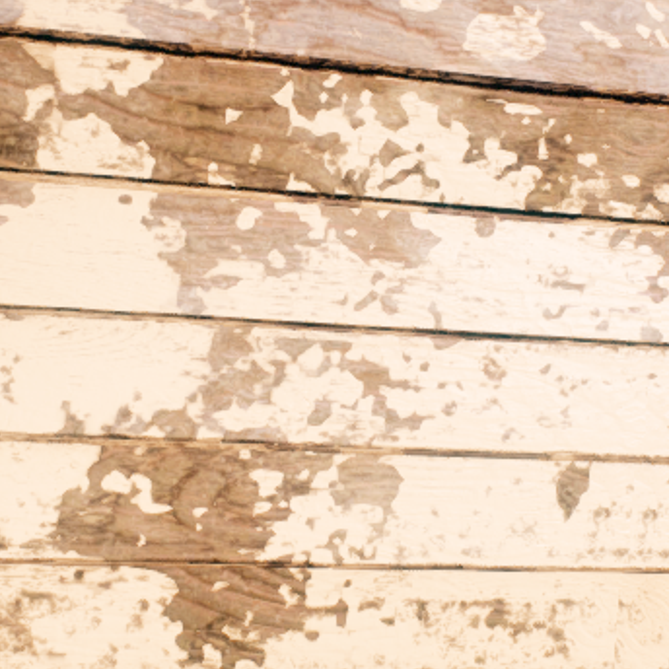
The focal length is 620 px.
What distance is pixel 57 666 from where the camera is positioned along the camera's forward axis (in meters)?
1.13

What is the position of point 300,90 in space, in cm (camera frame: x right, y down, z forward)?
(-6, -40, 97)

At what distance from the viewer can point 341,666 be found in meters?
1.21

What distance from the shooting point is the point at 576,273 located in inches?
43.4

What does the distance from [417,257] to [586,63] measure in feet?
1.42

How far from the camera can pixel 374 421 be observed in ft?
3.63

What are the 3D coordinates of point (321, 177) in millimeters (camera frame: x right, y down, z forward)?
(-22, -260, 991)

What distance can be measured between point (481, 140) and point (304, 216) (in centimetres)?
32

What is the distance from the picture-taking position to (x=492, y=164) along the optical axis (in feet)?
3.38

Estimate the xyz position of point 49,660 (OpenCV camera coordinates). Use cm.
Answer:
(-49, 54, 113)

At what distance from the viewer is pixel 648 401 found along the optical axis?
1.18 m

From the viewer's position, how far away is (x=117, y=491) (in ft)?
3.55

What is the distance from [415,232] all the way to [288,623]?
0.72 metres

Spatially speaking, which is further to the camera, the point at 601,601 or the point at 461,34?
the point at 601,601

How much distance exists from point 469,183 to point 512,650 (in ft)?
2.83

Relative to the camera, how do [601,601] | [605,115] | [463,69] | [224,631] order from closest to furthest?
1. [463,69]
2. [605,115]
3. [224,631]
4. [601,601]

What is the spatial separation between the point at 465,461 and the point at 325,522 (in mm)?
270

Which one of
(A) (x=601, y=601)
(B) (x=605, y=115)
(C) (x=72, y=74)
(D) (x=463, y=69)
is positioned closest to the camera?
(C) (x=72, y=74)

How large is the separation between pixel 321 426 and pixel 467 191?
18.5 inches

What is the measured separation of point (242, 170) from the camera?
3.19 ft

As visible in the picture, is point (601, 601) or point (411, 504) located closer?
point (411, 504)

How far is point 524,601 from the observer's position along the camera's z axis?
124 cm

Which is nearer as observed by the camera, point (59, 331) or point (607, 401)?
point (59, 331)
